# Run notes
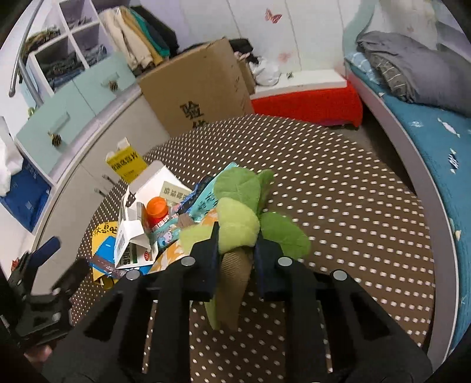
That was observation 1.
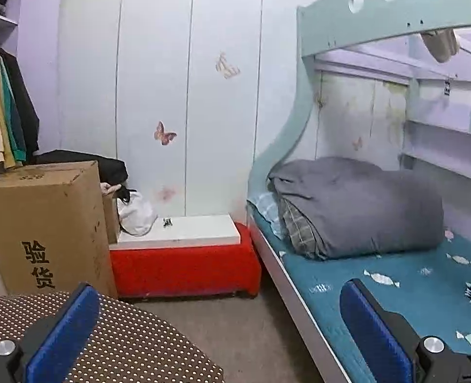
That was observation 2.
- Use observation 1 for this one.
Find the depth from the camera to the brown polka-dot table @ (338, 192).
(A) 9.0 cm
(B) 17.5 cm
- B
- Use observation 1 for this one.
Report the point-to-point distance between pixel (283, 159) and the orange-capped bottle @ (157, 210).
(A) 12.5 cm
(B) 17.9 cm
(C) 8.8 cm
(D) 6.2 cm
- B
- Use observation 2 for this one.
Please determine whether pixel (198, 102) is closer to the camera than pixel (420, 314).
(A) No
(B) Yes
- A
